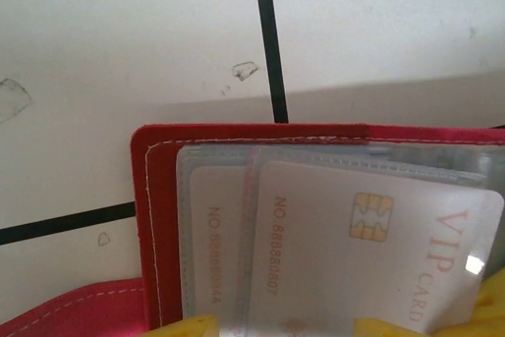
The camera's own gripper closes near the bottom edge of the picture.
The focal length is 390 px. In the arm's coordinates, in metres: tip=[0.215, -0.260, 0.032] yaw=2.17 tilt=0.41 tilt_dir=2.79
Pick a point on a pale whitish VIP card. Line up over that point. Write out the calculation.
Pale whitish VIP card: at (353, 245)
Going straight down, the gripper lands at: (276, 319)
Gap right in the image: about 0.016 m
Gap up in the image: about 0.022 m
Image right, in the arm's axes = (cos(yaw), sin(yaw)) = (cos(2.17), sin(2.17)) = (-0.564, 0.826)
Image up, in the arm's axes = (-sin(yaw), cos(yaw)) = (-0.826, -0.564)
Move = gap right * image right + gap up * image up = 0.016 * (-0.564, 0.826) + 0.022 * (-0.826, -0.564) = (-0.027, 0.001) m
Target = tip + move = (0.215, -0.260) + (-0.027, 0.001) = (0.188, -0.259) m
Distance to move = sqrt((-0.027)^2 + 0.001^2) = 0.027 m
Lined up to begin with (within 0.02 m)? 0.027 >= 0.02, so no
